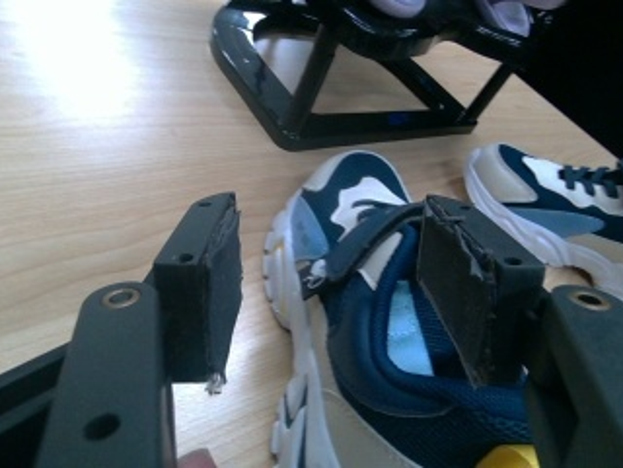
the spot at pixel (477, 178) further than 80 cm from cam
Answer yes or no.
No

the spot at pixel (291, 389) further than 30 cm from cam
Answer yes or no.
No

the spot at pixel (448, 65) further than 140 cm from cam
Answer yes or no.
No

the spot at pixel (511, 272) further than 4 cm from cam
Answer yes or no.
Yes

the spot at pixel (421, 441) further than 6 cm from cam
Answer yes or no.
Yes

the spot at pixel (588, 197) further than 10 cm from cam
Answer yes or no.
Yes

